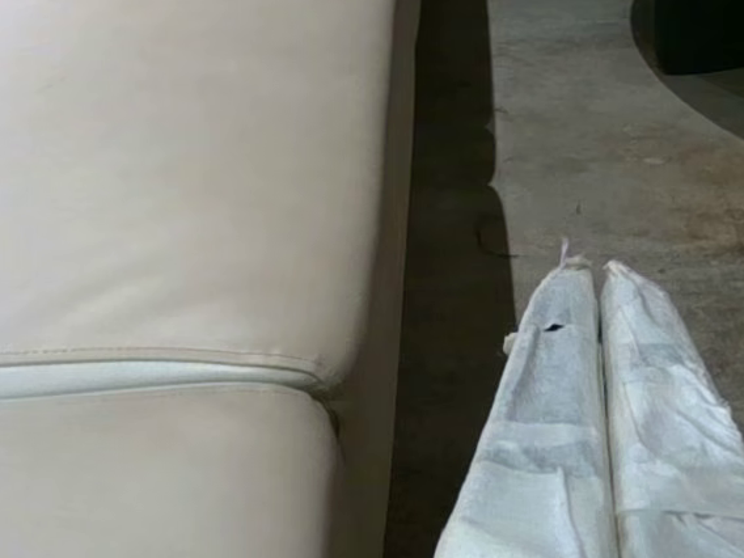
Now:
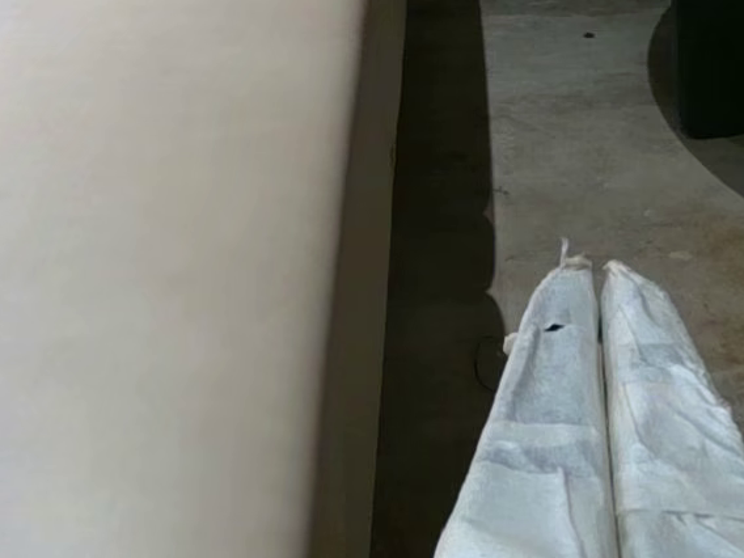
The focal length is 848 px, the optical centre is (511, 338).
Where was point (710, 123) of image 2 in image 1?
[683, 62]
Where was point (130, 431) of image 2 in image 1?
[260, 128]
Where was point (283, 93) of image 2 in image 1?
out of view
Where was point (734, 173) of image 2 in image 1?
[701, 101]
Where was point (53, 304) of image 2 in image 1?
[195, 64]
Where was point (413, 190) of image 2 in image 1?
[425, 108]
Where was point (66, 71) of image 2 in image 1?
out of view
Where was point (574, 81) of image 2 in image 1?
[566, 29]
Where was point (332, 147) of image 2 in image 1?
out of view
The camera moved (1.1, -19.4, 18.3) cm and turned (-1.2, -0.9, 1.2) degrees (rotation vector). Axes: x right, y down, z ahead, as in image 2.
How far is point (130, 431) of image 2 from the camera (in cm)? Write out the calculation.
In image 1: (260, 128)
Lens distortion: small
Corrected for the turn = (260, 128) rotated by (1.2, 0.9, -1.2) degrees = (269, 115)
Shift in y = 115 - 431 = -316 px
Pixels from centre = 115 - 338 = -223 px
Depth = (focal length * move down - pixels from centre * move ahead) / shift = (848 * (-19.4) - (-223) * 18.3) / (-316) = (-16451.2 - (-4080.9)) / (-316) = -12370.3 / (-316) = 39.1 cm
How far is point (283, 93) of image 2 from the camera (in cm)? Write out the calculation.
In image 1: out of view, so can't triangulate
Depth ~ 59.2 cm
